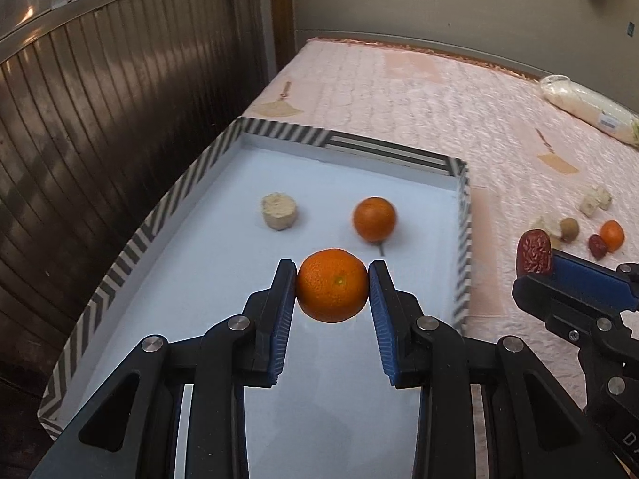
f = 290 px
Q: From this photo, how wide is the beige chunk at x=278, y=206? Round it.
A: 0.03 m, roughly.
Q: How much distance separates the camera from the beige chunk at x=278, y=206? Round it.
A: The beige chunk at x=278, y=206 sits about 0.22 m away.
